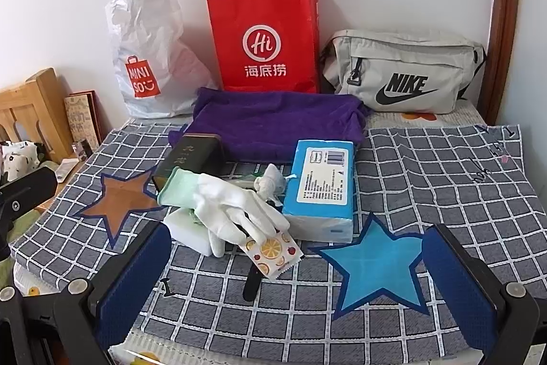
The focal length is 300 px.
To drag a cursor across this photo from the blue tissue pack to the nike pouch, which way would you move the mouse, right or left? Right
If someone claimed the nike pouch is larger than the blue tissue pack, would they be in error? No
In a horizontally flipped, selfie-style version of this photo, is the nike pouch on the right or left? Left
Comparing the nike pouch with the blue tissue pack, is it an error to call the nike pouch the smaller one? Yes
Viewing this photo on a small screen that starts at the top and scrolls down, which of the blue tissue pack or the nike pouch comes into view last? The blue tissue pack
